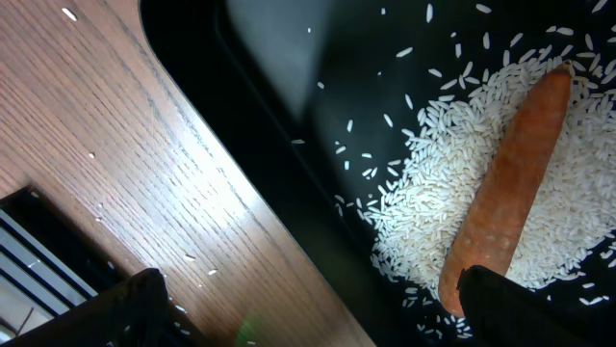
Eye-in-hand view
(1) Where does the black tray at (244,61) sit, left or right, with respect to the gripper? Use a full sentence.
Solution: From the hand's current position, the black tray at (244,61) is to the left.
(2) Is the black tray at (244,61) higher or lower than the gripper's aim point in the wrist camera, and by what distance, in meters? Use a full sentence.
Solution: In the end effector frame, the vertical misalignment between the approach axis and the black tray at (244,61) is 0.055 m up.
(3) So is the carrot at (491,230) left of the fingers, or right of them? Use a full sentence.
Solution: In this image, the carrot at (491,230) sits on the gripper's right.
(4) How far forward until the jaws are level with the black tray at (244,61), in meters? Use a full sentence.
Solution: Ignoring sideways offset, the black tray at (244,61) is ahead of the fingertips along the gripper's axis by 0.084 m.
